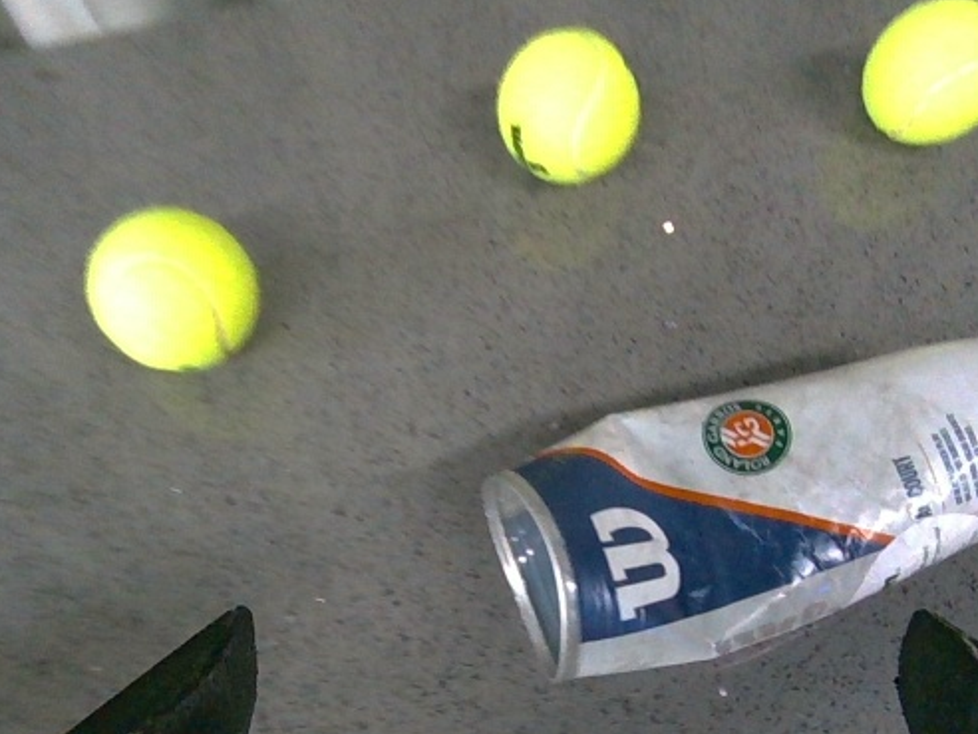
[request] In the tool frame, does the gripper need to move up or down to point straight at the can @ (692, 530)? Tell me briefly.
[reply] Move down.
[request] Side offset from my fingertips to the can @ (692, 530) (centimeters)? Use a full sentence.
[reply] The TCP must translate sideways to align with the can, by 5.4 centimeters right.
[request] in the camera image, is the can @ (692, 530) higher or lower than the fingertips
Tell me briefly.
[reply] In the camera image, the can @ (692, 530) appears higher than the fingertips.
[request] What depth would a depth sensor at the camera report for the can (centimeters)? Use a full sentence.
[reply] The distance from the camera to the can comes out to 25.1 centimeters.
